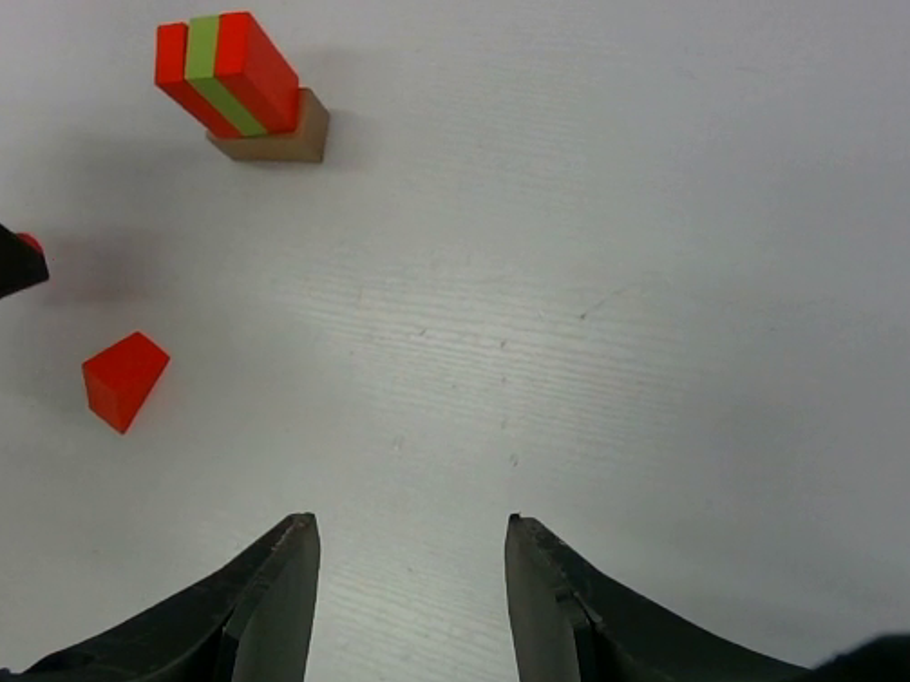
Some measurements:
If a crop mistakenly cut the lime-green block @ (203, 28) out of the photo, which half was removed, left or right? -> left
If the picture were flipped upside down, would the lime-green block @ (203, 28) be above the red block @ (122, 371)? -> no
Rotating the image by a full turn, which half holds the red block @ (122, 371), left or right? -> left
